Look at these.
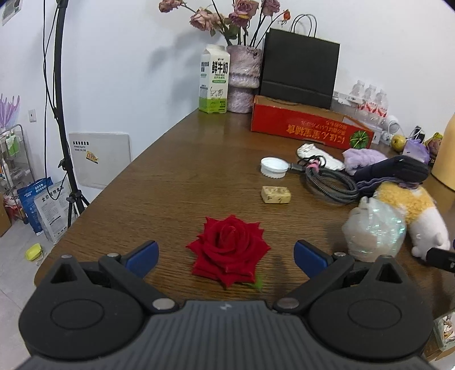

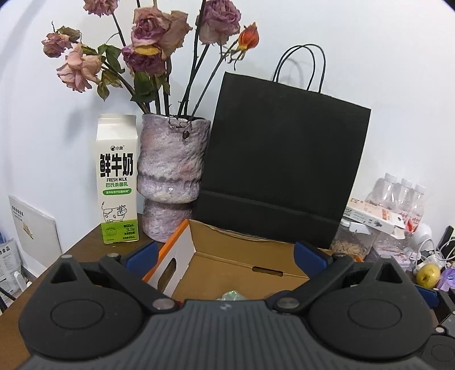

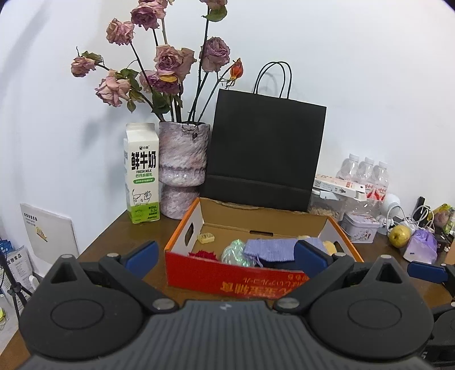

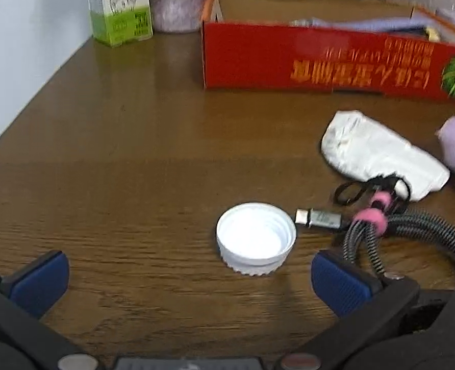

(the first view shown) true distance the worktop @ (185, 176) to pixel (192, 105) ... 62.3cm
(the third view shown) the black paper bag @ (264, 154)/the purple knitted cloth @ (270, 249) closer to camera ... the purple knitted cloth
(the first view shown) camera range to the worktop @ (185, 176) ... 28.0cm
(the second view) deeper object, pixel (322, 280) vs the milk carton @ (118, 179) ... the milk carton @ (118, 179)
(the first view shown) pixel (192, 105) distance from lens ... 80.7cm
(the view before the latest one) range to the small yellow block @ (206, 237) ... 44.1cm
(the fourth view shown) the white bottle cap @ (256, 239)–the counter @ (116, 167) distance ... 12.8cm
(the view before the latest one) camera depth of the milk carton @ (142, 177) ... 44.8cm
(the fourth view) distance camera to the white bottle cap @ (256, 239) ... 19.1cm
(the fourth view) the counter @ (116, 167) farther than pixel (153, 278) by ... 7.8cm
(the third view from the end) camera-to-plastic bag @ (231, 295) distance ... 23.8cm
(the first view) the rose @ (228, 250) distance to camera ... 13.6cm
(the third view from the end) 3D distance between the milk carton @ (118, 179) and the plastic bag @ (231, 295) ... 25.2cm
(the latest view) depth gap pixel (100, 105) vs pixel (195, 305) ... 17.2cm
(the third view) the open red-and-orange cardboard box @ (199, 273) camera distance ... 28.7cm
